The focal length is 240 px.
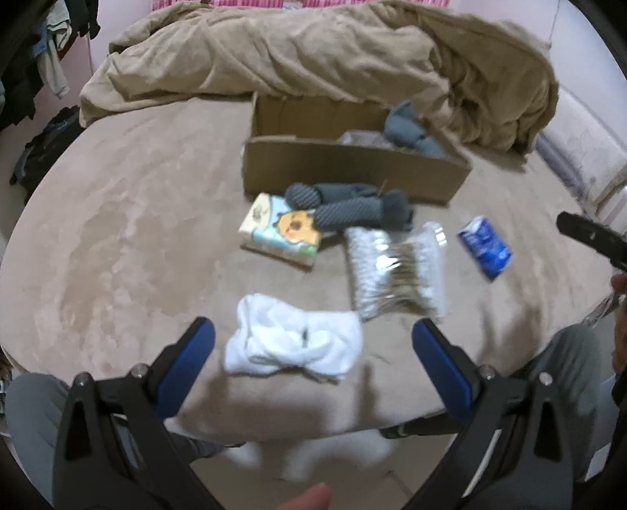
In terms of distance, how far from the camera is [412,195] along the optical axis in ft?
0.849

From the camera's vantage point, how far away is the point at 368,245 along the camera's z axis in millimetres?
185

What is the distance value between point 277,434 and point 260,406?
0.086 feet

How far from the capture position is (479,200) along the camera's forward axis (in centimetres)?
30.8

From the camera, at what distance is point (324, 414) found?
0.148 meters

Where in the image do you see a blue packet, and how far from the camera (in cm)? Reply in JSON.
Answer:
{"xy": [486, 246], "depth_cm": 22.6}

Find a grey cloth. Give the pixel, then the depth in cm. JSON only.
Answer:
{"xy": [407, 125], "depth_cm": 25.9}

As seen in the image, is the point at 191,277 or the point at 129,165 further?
the point at 129,165

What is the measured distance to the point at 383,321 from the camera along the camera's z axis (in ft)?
0.616

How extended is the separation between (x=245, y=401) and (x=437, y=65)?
0.614 m

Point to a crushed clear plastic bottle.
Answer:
(396, 270)

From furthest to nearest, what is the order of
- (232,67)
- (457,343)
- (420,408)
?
1. (232,67)
2. (457,343)
3. (420,408)

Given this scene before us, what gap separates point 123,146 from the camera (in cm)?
27.0

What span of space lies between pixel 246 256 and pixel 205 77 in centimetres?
39.4

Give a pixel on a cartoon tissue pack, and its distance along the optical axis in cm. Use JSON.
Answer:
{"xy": [282, 232], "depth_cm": 18.6}

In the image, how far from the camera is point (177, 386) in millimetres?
71

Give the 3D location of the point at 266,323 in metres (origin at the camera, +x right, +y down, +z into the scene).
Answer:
(-0.029, 0.044, 0.146)

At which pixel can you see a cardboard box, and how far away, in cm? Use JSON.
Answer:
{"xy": [348, 172], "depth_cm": 22.2}

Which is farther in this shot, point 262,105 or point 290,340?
point 262,105

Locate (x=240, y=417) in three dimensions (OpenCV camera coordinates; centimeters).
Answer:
(-5.1, 11.6, 13.7)

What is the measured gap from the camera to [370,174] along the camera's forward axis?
0.745 ft

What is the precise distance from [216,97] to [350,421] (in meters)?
0.543
